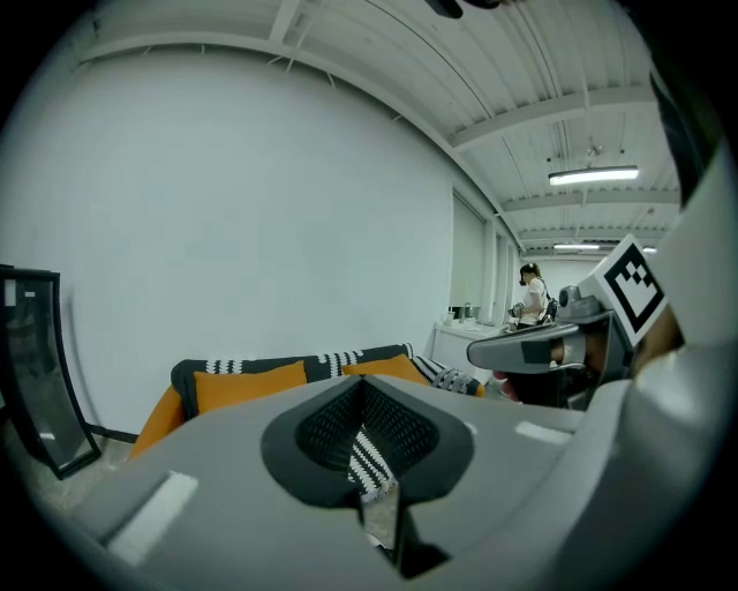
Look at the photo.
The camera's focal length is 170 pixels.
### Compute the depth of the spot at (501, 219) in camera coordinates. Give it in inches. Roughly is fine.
133in

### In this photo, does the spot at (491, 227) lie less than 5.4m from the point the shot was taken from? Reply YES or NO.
YES

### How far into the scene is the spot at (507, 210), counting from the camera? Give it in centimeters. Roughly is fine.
280cm

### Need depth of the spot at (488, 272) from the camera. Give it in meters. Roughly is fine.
3.16m

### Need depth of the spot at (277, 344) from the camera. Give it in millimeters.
874mm

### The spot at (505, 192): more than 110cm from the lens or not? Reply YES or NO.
YES

